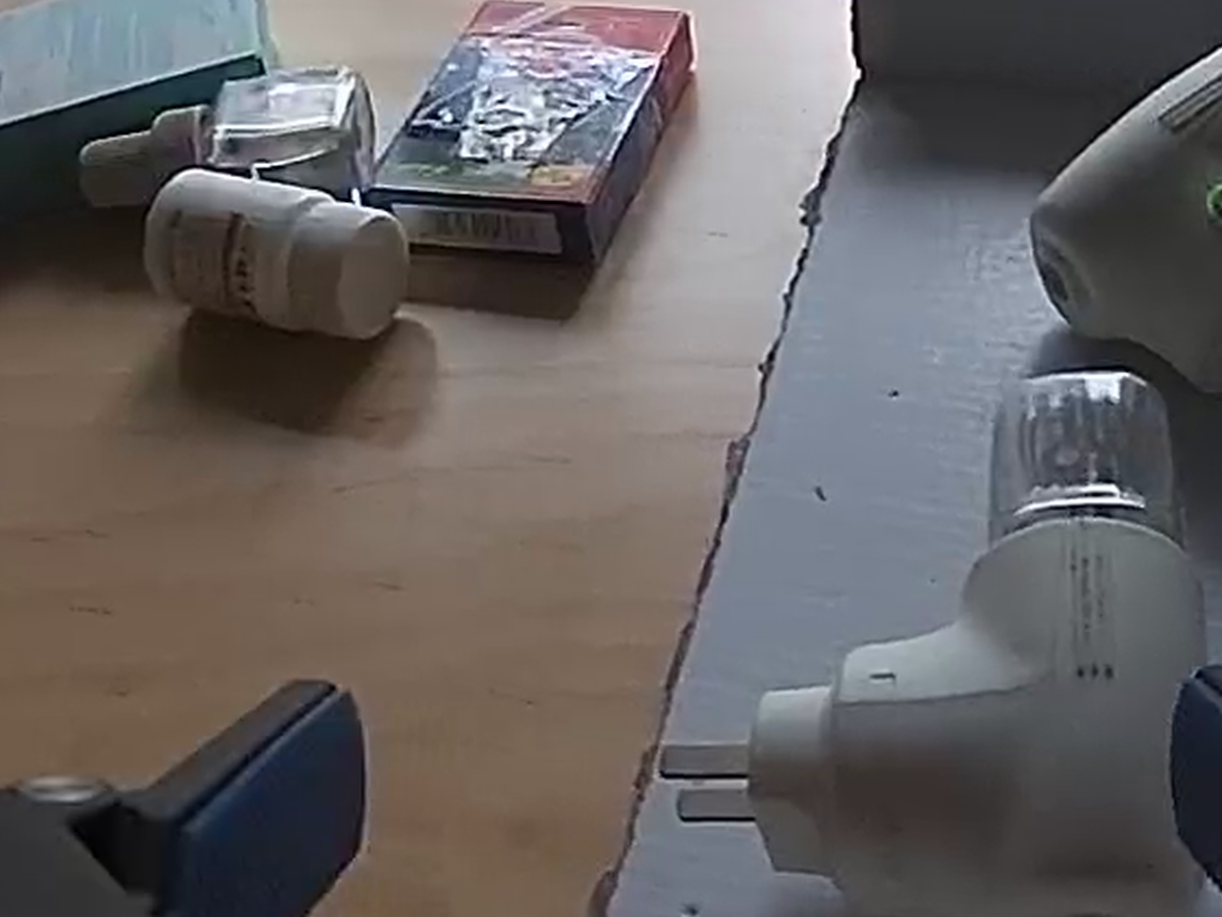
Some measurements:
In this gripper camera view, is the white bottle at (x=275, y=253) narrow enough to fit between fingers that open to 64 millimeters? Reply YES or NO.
YES
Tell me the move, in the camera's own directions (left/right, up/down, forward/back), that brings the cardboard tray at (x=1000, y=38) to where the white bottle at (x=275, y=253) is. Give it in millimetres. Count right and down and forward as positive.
-165, 56, -62
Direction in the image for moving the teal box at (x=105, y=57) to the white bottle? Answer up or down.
down
